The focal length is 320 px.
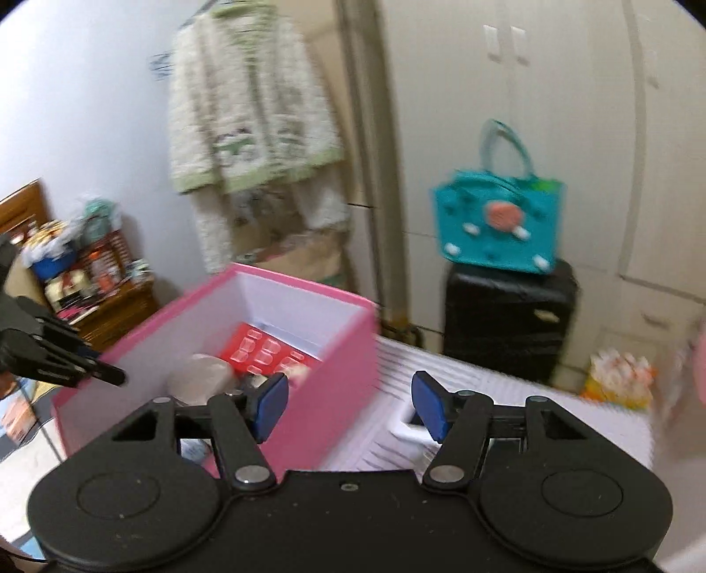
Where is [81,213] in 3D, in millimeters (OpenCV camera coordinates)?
(-1091, -376, 978)

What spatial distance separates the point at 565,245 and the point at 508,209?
29.0 centimetres

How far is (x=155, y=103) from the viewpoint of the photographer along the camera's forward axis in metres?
1.093

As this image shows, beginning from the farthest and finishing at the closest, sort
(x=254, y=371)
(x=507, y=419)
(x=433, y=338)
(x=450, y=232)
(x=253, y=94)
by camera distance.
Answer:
(x=433, y=338)
(x=253, y=94)
(x=450, y=232)
(x=254, y=371)
(x=507, y=419)

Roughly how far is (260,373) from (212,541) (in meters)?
0.351

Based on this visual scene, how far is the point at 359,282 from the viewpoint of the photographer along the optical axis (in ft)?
4.864

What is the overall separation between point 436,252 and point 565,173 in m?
0.493

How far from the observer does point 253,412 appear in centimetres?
9.5

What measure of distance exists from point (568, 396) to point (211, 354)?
0.439m

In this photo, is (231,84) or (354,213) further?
(354,213)

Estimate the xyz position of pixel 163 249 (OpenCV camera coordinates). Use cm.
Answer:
(-90.1, -27.4, 141.7)

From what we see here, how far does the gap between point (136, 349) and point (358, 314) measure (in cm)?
24.8

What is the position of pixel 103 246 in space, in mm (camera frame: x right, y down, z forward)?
(-1007, -245, 1065)

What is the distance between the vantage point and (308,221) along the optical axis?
1294 millimetres

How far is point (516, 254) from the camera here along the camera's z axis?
714 millimetres

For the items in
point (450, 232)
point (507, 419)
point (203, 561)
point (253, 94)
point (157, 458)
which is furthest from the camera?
point (253, 94)

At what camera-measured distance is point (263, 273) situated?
0.381m

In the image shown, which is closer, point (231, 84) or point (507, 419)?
point (507, 419)

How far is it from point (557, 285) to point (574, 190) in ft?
0.885

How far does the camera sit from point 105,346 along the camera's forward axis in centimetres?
100.3

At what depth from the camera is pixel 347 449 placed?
11.74 inches

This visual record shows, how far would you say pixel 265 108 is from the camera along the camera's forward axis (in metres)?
0.896

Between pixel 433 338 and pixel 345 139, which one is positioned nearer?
pixel 345 139
